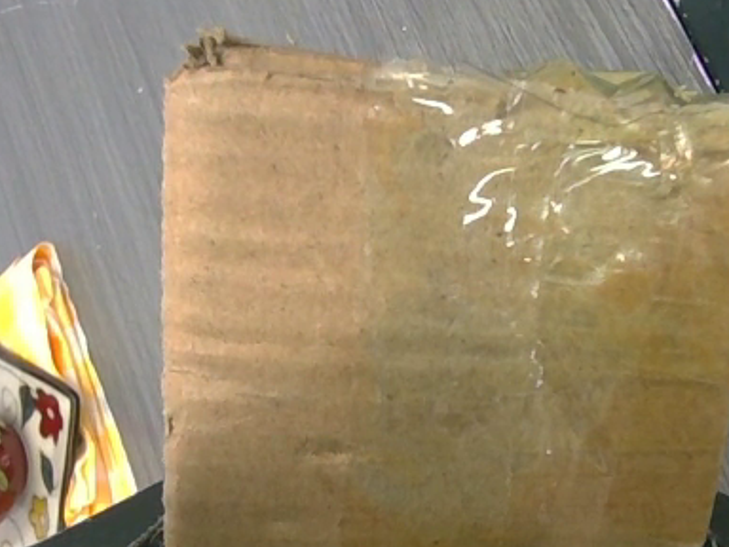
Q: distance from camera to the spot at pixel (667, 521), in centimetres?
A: 7.6 centimetres.
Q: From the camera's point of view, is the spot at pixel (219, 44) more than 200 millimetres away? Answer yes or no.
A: No.
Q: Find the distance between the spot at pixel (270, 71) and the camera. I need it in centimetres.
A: 7.4 centimetres.
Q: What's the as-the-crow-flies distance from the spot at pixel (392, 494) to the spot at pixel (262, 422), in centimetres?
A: 1.5 centimetres.
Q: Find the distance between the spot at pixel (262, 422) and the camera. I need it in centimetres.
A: 7.7 centimetres.
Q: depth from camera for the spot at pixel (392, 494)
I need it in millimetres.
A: 76 millimetres.
